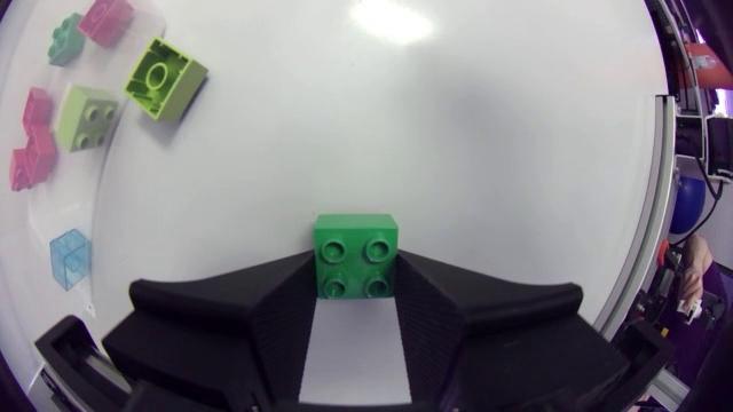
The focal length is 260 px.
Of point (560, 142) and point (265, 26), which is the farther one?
point (560, 142)

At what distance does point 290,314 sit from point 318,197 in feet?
0.211

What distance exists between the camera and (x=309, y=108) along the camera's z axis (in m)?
0.116

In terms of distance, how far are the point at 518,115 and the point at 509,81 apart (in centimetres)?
2.1

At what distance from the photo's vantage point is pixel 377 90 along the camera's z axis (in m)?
0.118

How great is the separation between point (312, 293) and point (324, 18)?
126 millimetres

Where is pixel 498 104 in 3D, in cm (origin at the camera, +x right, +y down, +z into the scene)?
(8.1, -4.7, 12.6)

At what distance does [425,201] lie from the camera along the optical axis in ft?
0.421

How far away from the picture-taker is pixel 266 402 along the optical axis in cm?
4.3

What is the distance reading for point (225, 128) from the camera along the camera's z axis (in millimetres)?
112

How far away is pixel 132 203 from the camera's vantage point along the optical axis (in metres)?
0.110

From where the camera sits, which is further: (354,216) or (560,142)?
(560,142)

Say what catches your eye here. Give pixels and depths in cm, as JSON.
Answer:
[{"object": "dark green duplo brick", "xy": [356, 254], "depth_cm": 9.7}]

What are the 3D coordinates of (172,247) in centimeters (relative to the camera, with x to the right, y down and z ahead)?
(-10.3, 3.4, 11.6)

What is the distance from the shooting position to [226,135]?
0.113 m

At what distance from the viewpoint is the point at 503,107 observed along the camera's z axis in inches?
4.99

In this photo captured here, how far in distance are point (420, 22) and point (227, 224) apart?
146 millimetres
